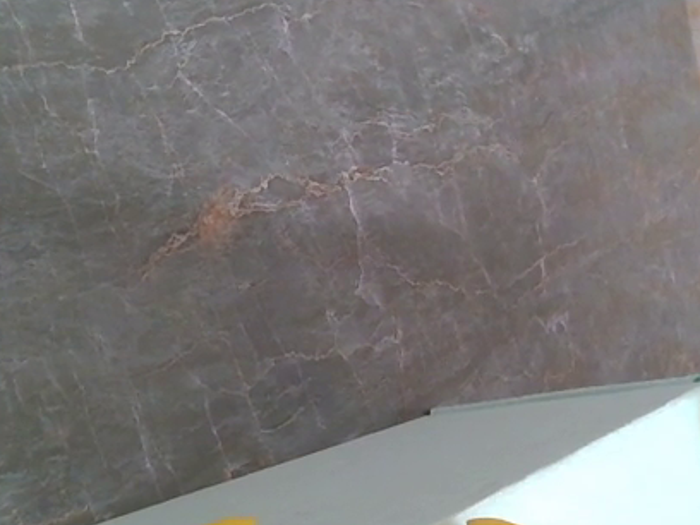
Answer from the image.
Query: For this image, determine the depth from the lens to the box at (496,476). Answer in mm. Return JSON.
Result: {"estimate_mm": 121}
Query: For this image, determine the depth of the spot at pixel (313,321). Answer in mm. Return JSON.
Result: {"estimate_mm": 221}
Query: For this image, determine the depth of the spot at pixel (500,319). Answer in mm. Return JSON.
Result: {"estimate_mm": 304}
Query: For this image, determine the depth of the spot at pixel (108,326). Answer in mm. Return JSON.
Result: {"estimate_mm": 170}
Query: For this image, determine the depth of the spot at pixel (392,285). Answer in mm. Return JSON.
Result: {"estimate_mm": 254}
